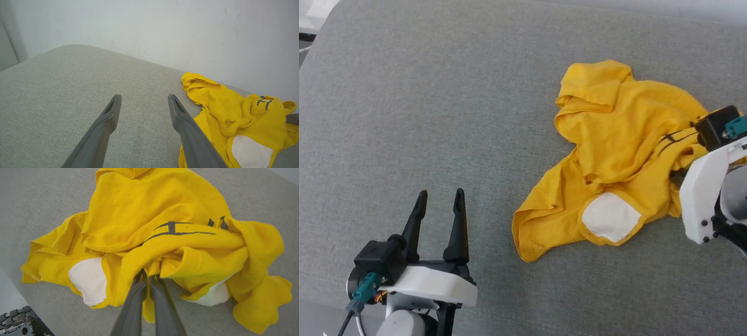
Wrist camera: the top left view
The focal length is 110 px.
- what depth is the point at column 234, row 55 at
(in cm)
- about 54.9 centimetres
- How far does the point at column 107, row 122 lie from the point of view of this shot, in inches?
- about 2.9 inches
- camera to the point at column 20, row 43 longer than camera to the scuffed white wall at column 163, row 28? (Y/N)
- Y
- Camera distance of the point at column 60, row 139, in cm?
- about 16.2 centimetres
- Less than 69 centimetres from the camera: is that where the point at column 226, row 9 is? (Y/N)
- Y
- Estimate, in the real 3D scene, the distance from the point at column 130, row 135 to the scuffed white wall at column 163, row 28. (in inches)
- about 19.3 inches
